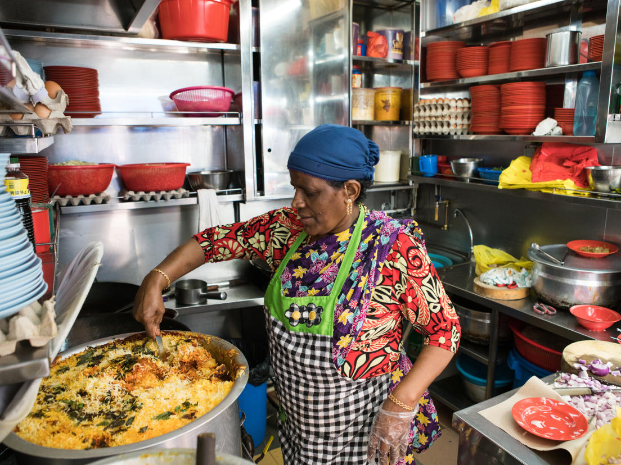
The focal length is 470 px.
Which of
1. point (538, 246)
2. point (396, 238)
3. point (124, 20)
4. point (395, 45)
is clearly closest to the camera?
point (396, 238)

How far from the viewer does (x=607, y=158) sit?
2885 millimetres

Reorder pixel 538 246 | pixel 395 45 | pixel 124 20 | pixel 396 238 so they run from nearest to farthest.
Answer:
pixel 396 238
pixel 124 20
pixel 538 246
pixel 395 45

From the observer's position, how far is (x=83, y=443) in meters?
1.07

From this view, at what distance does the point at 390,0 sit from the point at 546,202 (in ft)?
6.88

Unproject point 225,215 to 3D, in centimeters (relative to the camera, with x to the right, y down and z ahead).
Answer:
(-63, -12, 350)

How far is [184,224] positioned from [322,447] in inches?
86.9

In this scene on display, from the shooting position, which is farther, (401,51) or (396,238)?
(401,51)

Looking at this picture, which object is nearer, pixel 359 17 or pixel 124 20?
pixel 124 20

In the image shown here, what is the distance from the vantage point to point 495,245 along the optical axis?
3.65 metres

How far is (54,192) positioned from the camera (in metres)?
2.62

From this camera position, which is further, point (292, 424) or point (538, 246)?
point (538, 246)

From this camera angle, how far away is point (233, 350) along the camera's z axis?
4.81 ft

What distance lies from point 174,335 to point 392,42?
9.91 feet

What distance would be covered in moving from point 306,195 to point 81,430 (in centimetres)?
93

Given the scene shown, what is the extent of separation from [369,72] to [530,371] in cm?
271

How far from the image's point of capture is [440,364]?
1526 mm

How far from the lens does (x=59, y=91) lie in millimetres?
1430

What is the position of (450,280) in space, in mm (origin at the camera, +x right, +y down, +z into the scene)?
(955, 327, 3198)

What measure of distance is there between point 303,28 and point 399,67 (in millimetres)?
1021

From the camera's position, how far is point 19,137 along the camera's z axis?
101 cm

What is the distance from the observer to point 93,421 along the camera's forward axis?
3.82ft

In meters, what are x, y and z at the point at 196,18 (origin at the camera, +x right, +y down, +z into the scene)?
(-0.69, -1.30, 2.88)
